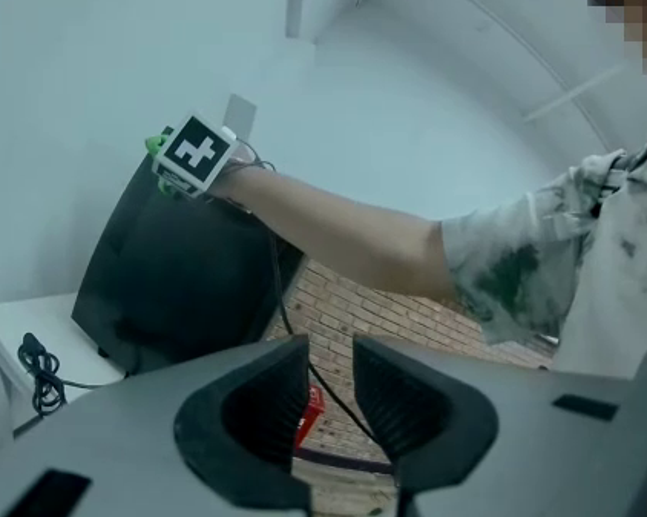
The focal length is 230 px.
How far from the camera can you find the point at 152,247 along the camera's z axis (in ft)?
1.240

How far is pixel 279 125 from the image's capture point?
1087mm

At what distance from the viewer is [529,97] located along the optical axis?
126.5 cm

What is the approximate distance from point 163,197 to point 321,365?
48.55 inches

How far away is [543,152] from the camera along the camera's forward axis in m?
1.486

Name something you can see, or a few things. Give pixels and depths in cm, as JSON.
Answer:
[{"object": "fridge", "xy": [174, 270], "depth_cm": 38.2}]

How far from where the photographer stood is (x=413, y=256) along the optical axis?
0.843 ft

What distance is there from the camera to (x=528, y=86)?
3.901ft

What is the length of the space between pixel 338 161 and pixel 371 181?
214 mm

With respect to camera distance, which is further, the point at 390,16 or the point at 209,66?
the point at 390,16

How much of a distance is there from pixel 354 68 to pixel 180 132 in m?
1.493

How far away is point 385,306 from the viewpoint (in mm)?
1384

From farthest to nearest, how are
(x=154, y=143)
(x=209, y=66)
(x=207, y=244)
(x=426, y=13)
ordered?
(x=426, y=13) > (x=209, y=66) > (x=207, y=244) > (x=154, y=143)

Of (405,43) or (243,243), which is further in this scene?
(405,43)

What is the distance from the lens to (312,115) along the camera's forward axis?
112.0cm

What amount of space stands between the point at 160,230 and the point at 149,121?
46.3 cm

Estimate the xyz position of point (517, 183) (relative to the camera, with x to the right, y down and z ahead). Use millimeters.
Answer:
(1525, -536, 1415)

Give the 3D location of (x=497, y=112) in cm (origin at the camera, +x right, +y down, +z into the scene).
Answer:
(144.4, -115.0, 137.6)
